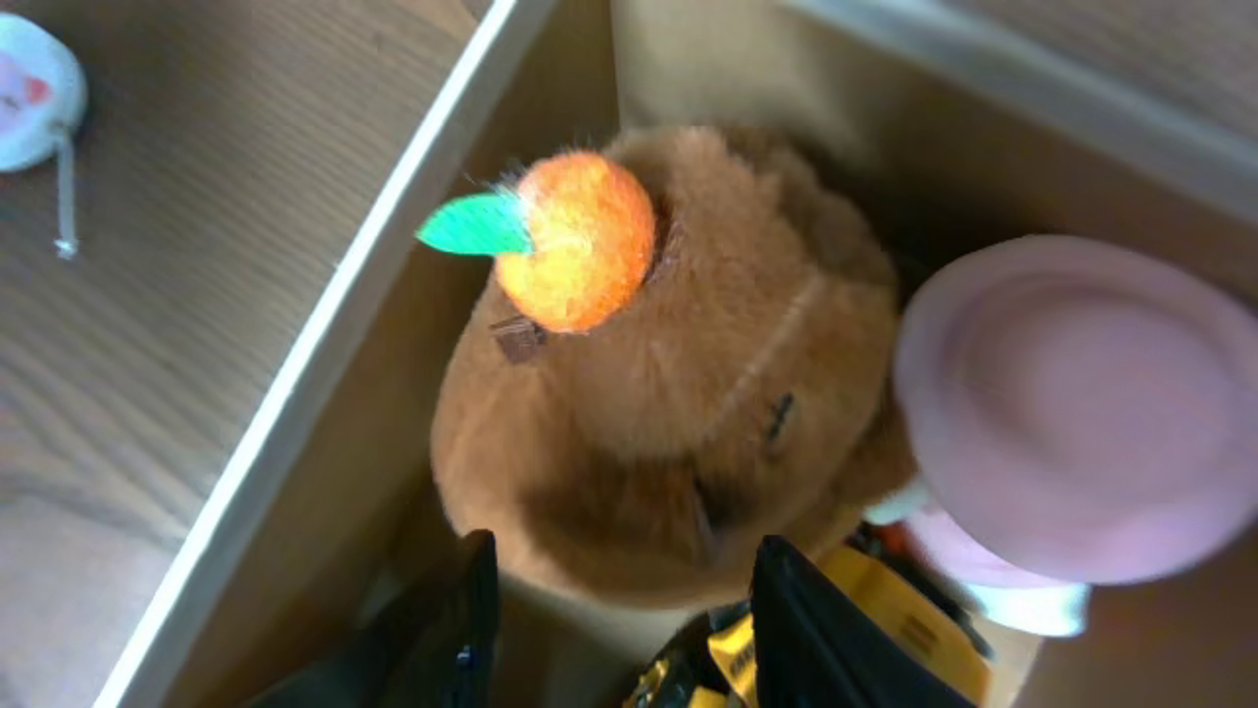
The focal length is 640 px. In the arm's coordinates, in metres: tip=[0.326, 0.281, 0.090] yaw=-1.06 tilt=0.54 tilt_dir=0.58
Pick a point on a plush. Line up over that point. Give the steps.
Plush: at (683, 429)
Spot straight below the gripper: (627, 558)
Gap right in the image ≈ 0.010 m
Gap up in the image ≈ 0.023 m
Image right, in the arm's axes = (cos(yaw), sin(yaw)) = (cos(-1.06), sin(-1.06)) = (0.489, -0.872)
Image up, in the arm's axes = (-sin(yaw), cos(yaw)) = (0.872, 0.489)
Move = gap right × image right + gap up × image up = 0.010 × (0.489, -0.872) + 0.023 × (0.872, 0.489) = (0.025, 0.003) m
Goal = tip + move = (0.326, 0.281) + (0.025, 0.003) = (0.351, 0.284) m
Distance to move = √(0.025² + 0.003²) = 0.025 m
Already lined up (within 0.02 m)? 0.025 ≥ 0.02, so no
